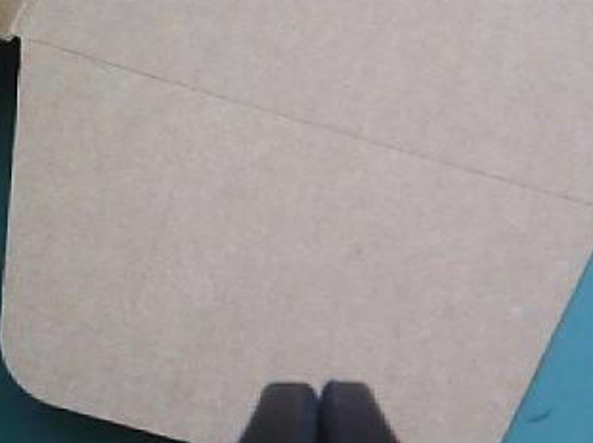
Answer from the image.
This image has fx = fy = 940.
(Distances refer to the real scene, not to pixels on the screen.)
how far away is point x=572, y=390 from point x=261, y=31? roughly 144 mm
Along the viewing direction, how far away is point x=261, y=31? roughly 301 mm
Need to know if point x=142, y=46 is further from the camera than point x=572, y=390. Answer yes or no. yes
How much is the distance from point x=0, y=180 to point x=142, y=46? roughly 60 mm
